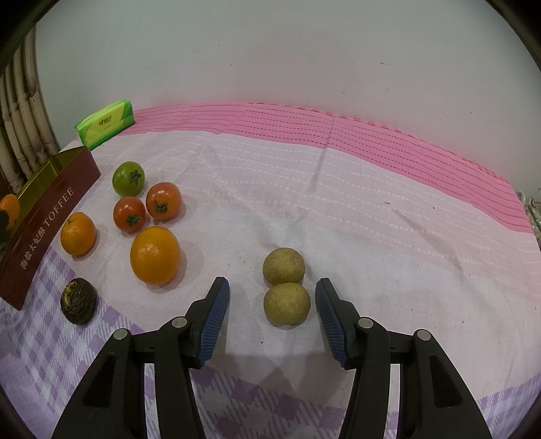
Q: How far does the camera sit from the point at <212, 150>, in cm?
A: It's 23.9 cm away.
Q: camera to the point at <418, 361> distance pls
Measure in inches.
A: The point at <418, 361> sits about 1.7 in away.
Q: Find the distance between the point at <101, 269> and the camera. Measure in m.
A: It's 0.134 m away.
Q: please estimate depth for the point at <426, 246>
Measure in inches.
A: Somewhere near 5.8 in.
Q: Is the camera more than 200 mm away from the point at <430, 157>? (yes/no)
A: yes
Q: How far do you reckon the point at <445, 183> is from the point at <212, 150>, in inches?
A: roughly 12.5 in
